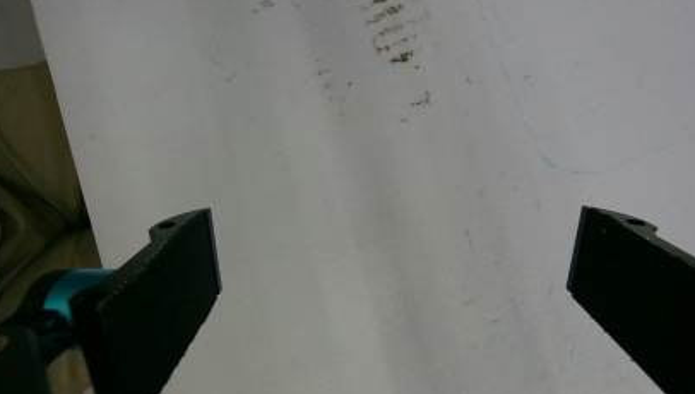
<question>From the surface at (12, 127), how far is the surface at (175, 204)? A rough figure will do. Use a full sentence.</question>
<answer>Taking depth into account, the surface at (12, 127) and the surface at (175, 204) are 27 cm apart.</answer>
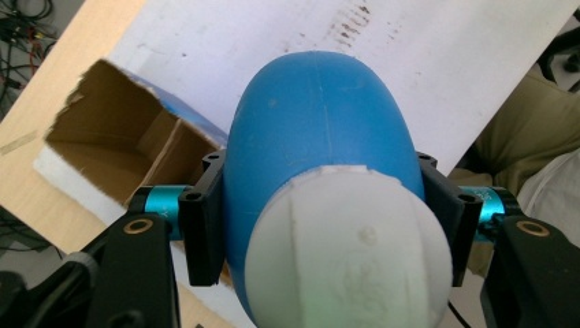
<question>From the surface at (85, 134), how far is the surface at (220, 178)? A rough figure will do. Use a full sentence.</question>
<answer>Taking depth into account, the surface at (85, 134) and the surface at (220, 178) are 30 cm apart.</answer>
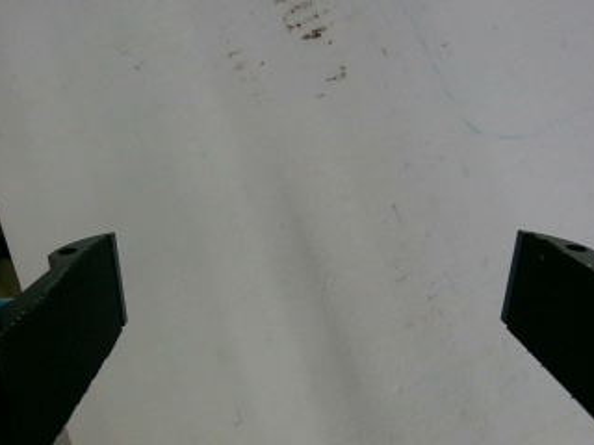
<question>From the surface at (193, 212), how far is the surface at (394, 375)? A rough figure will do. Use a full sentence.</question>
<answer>Taking depth into account, the surface at (193, 212) and the surface at (394, 375) are 16 cm apart.</answer>
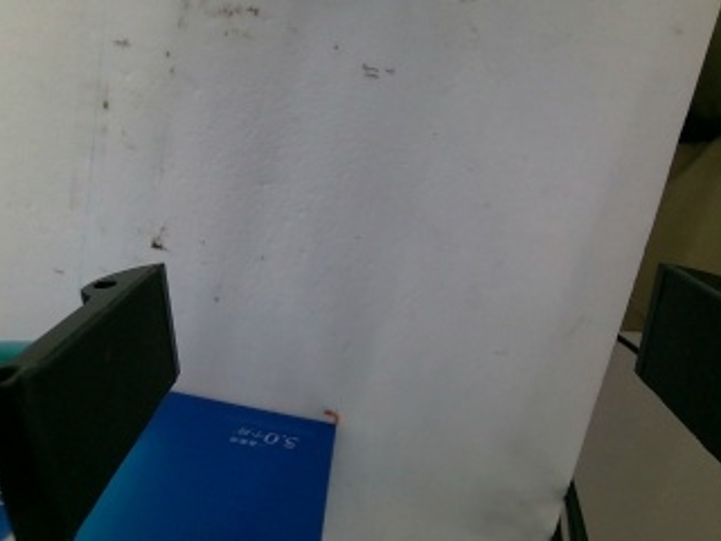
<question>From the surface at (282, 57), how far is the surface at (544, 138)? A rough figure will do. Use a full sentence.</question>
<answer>Taking depth into account, the surface at (282, 57) and the surface at (544, 138) are 14 cm apart.</answer>
